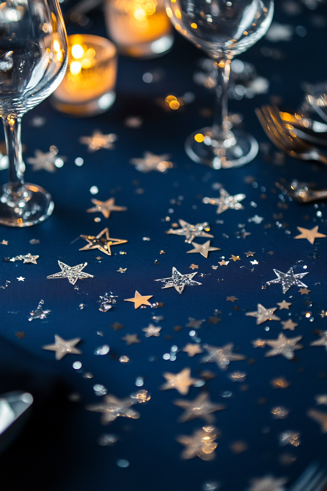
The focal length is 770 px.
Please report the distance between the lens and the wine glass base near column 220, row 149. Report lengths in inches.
~27.4 inches.
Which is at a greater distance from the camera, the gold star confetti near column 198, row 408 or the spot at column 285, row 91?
The spot at column 285, row 91.
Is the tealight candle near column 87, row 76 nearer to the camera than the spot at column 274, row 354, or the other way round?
The spot at column 274, row 354.
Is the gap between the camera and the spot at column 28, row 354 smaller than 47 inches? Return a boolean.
True
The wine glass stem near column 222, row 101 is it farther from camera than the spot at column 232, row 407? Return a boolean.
True
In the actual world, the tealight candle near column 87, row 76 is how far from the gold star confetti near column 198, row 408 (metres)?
~0.342 metres.
